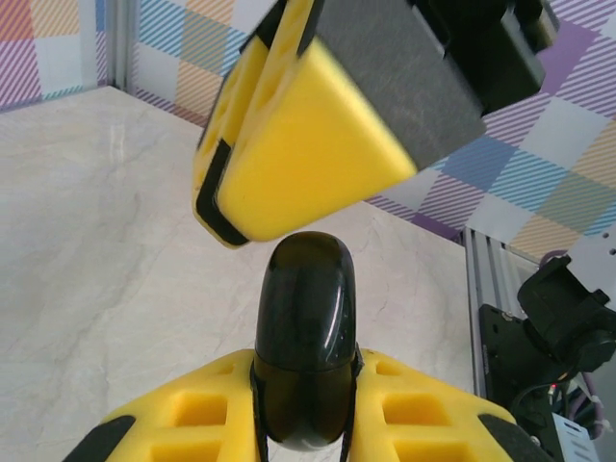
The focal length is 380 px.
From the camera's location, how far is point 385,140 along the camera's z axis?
0.075 m

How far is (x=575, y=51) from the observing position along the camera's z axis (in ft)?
1.721

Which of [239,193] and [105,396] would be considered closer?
[239,193]

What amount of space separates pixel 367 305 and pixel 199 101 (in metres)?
0.531

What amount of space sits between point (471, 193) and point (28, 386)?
2.170 ft

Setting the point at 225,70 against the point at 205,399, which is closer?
the point at 205,399

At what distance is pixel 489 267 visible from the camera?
0.615m

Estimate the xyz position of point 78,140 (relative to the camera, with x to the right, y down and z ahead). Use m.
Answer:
(-0.321, -0.132, 0.537)

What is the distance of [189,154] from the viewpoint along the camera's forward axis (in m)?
0.597

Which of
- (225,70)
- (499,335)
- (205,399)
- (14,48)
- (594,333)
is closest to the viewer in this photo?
(205,399)

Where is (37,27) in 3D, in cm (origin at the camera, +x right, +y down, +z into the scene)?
(-40.1, -30.9, 56.5)

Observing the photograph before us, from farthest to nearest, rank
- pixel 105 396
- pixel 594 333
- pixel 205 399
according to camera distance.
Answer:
pixel 594 333 → pixel 105 396 → pixel 205 399

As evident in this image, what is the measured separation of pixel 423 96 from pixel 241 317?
1.100ft

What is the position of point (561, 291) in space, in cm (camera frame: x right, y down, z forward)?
(24.3, 5.5, 35.1)

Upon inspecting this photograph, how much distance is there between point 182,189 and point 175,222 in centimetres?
7.6

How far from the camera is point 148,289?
377 mm

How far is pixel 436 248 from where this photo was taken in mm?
607

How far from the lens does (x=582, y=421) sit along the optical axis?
41.9 centimetres

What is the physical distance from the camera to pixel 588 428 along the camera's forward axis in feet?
1.355

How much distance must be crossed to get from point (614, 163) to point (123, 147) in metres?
0.747

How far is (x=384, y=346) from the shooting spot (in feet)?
1.358

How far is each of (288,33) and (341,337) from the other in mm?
69

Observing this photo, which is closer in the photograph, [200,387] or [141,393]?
[200,387]
